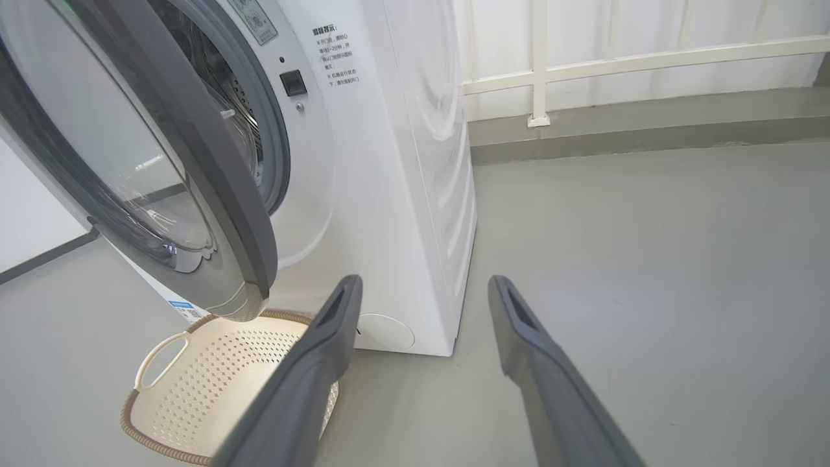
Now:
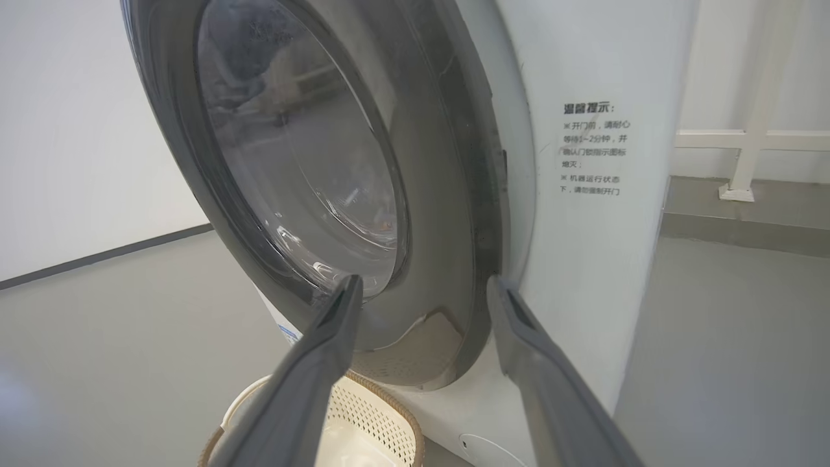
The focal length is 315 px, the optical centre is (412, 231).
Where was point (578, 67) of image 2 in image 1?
[312, 6]
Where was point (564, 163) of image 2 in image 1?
[326, 67]
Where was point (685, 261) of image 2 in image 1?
[511, 177]
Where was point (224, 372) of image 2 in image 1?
[124, 374]
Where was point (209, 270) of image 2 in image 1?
[76, 293]
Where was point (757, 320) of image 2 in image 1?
[557, 204]
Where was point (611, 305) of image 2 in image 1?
[381, 154]
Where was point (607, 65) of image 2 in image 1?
[325, 3]
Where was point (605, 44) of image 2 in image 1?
out of view
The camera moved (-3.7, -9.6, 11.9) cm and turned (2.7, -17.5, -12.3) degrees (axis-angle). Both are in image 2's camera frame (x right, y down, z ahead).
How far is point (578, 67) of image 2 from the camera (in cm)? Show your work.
Same point in image 1: (312, 6)
Lens distortion: small
With the camera's turn undone = (312, 6) rotated by (-2.7, 17.5, 12.3) degrees = (457, 28)
Parallax in x = 457 - 578 = -121 px
Pixels from centre = 457 - 412 = 45 px
Depth = (focal length * move right - pixels from centre * move ahead) / parallax = (315 * (-3.7) - 45 * 11.9) / (-121) = (-1165.5 - 535.5) / (-121) = -1701 / (-121) = 14.1 cm
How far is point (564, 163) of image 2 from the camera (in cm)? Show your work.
Same point in image 1: (326, 67)
Lens distortion: small
With the camera's turn undone = (326, 67) rotated by (-2.7, 17.5, 12.3) degrees = (458, 84)
Parallax in x = 458 - 564 = -106 px
Pixels from centre = 458 - 412 = 46 px
Depth = (focal length * move right - pixels from centre * move ahead) / parallax = (315 * (-3.7) - 46 * 11.9) / (-106) = (-1165.5 - 547.4) / (-106) = -1712.9 / (-106) = 16.2 cm
